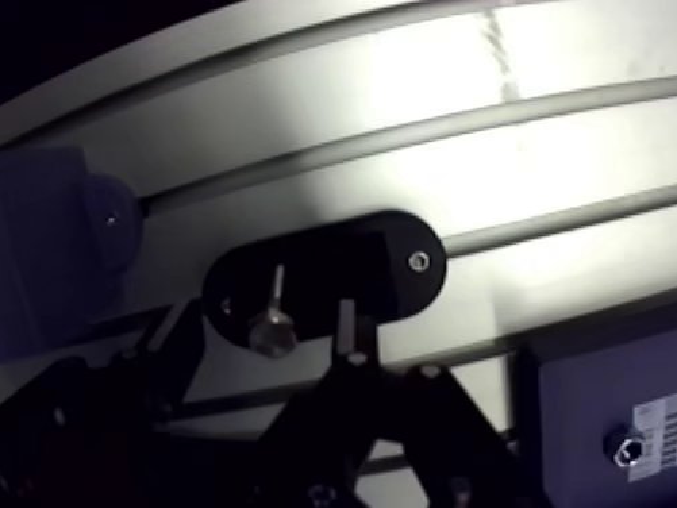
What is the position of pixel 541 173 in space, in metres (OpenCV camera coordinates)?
(0.085, -0.034, 0.205)

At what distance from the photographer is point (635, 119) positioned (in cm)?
19.6

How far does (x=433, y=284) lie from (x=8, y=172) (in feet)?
0.563

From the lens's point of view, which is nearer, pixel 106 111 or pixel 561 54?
pixel 561 54

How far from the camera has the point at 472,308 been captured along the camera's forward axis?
8.65 inches

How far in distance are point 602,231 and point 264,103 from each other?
0.156 meters

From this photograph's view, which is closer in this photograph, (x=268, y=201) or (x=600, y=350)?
(x=600, y=350)

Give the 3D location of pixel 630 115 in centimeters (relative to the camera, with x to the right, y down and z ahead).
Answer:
(12.7, -6.2, 19.6)

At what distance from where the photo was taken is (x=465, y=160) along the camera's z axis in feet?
0.676

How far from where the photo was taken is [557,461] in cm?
20.8

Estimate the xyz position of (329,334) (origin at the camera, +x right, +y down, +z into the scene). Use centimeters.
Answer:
(-0.4, 3.3, 21.3)

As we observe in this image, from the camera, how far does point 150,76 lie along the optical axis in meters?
0.207

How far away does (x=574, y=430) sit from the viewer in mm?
224

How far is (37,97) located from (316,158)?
0.466ft

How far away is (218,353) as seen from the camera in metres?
0.232

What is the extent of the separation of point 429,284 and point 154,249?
4.79 inches

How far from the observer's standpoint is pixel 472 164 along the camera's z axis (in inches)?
8.12

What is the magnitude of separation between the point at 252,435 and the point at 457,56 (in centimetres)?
19.8

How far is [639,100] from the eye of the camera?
7.71 inches

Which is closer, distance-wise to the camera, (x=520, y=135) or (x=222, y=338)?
(x=520, y=135)

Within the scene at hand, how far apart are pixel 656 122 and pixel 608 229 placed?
0.055 meters
